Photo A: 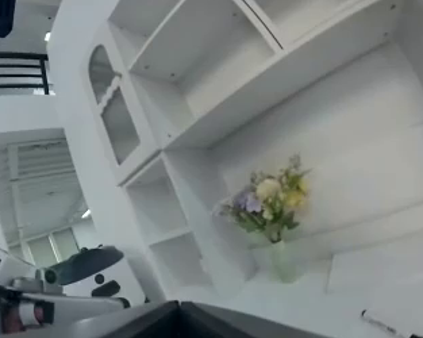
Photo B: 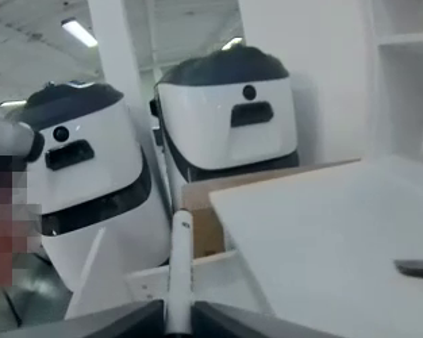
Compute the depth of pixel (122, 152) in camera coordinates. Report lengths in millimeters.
704 millimeters
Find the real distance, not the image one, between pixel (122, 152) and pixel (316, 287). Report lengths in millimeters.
712 millimeters
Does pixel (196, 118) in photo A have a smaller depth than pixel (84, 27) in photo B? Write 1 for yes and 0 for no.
1
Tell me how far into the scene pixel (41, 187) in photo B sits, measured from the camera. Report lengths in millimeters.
553 millimeters
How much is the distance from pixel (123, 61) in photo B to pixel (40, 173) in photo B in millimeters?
964 millimeters
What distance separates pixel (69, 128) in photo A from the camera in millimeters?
1671 millimeters
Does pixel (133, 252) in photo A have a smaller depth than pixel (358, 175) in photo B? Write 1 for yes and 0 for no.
0
